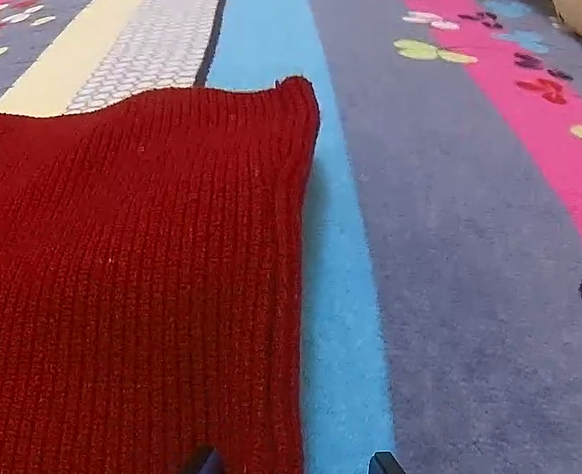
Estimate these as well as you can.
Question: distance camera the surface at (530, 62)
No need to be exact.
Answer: The distance between the lens and the surface at (530, 62) is 50 cm.

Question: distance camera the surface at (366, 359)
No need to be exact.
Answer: The distance between the lens and the surface at (366, 359) is 22 cm.

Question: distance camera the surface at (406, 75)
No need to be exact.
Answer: The distance between the lens and the surface at (406, 75) is 45 cm.

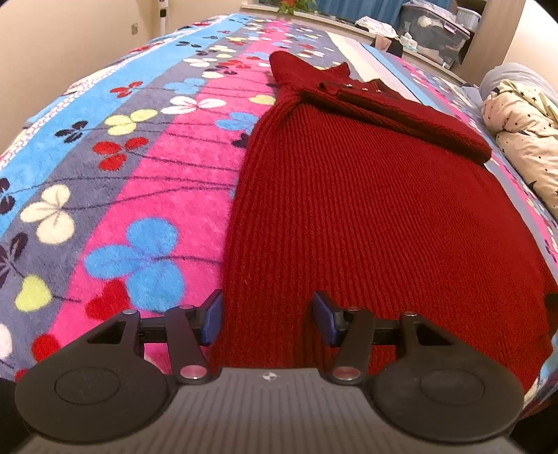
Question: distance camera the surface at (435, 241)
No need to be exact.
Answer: The distance between the lens and the surface at (435, 241) is 22 cm.

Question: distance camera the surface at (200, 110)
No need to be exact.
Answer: The distance between the lens and the surface at (200, 110) is 30 cm.

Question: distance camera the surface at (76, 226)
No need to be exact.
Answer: The distance between the lens and the surface at (76, 226) is 17 cm.

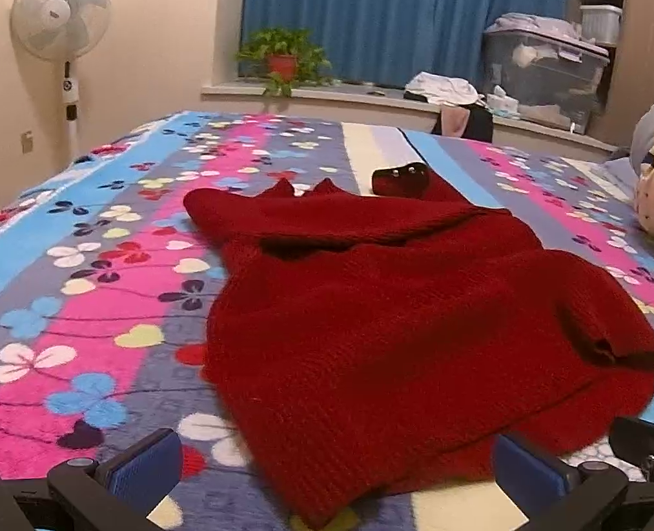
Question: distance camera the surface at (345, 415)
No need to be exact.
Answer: The distance between the lens and the surface at (345, 415) is 30 cm.

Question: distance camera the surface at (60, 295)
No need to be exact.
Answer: The distance between the lens and the surface at (60, 295) is 46 cm.

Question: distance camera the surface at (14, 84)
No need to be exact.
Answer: The distance between the lens and the surface at (14, 84) is 163 cm.

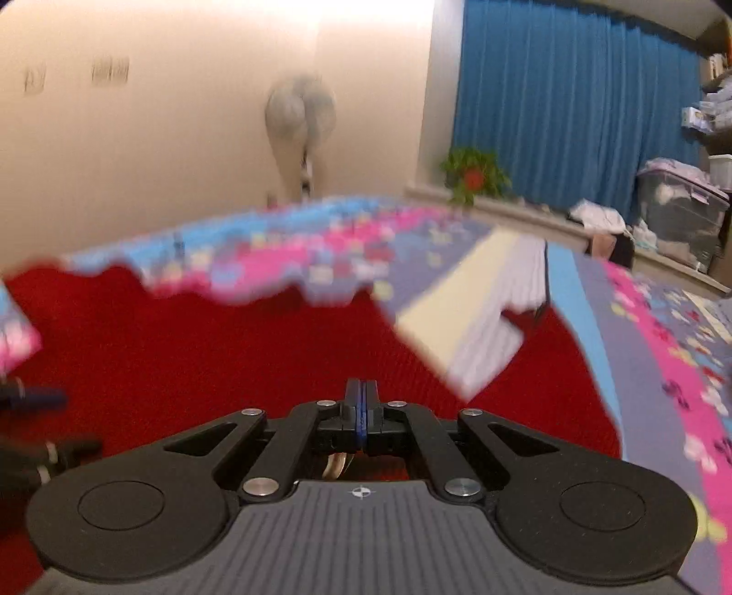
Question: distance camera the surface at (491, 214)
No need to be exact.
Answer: The distance between the lens and the surface at (491, 214) is 168 cm.

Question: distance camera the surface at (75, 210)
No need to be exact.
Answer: The distance between the lens and the surface at (75, 210) is 102 cm.

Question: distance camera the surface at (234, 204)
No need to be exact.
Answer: The distance between the lens and the surface at (234, 204) is 180 cm.

